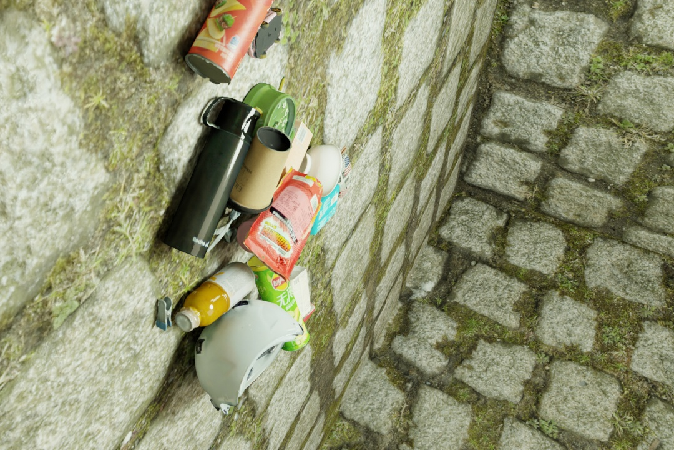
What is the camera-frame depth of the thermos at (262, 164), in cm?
94.3
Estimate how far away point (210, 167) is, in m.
0.842
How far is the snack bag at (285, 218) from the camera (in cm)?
108.1
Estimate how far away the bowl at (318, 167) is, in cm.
122.2
